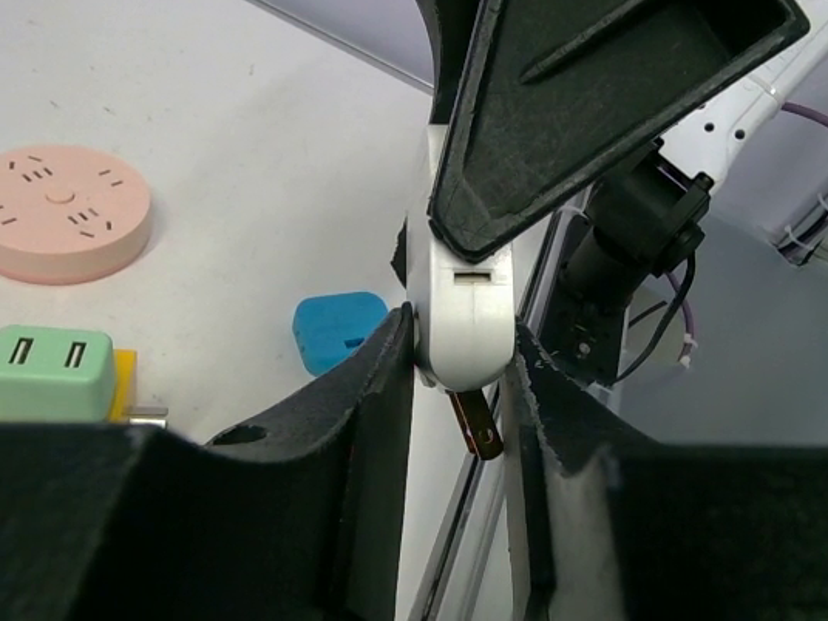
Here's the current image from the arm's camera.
farther from the fingertips — the dark metal prong or the green socket near x=48, y=373?
green socket
Is the round pink socket near x=64, y=210 found to the left or right of the dark metal prong in this wrist-cam image?
left
Starting from the dark metal prong, which way in the image do you go to reach the round pink socket near x=64, y=210: up or down?
up
So to get the dark metal prong to the round pink socket near x=64, y=210, are we moving it closer to the camera or farther from the camera?
farther
